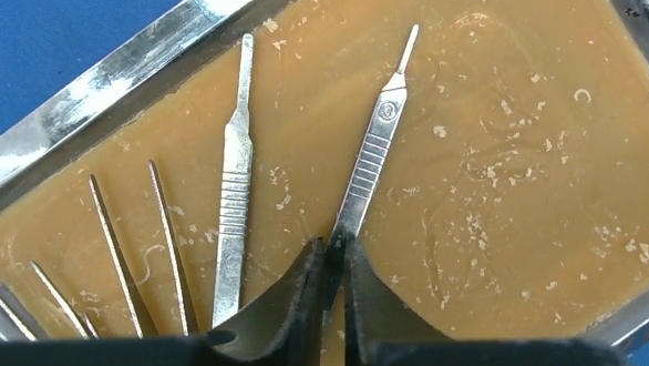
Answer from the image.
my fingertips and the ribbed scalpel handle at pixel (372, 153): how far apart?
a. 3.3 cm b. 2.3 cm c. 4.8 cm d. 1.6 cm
a
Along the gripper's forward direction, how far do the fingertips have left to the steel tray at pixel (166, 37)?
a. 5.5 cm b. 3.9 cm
b
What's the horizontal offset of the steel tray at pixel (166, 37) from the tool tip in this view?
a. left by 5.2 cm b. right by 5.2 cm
a
